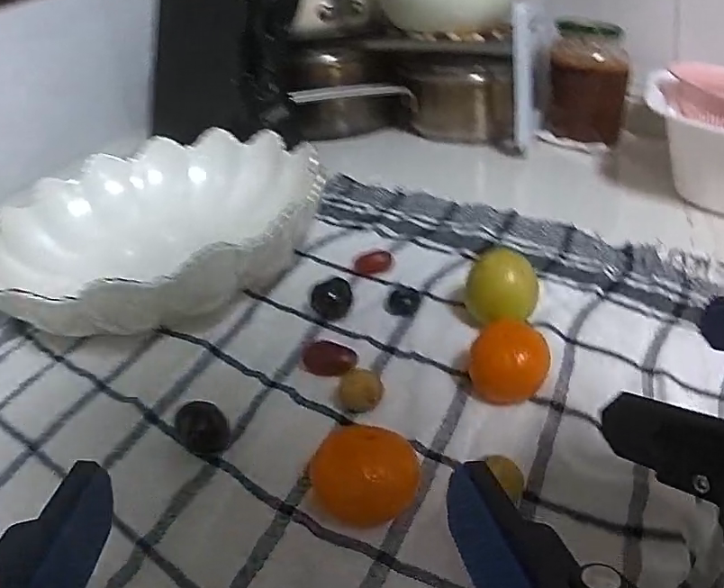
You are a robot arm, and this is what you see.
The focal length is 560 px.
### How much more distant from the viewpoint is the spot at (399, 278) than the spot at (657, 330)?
2.7in

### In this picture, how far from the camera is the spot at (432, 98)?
24.1in

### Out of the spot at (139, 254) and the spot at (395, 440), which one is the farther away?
the spot at (139, 254)

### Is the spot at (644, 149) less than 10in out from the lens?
no

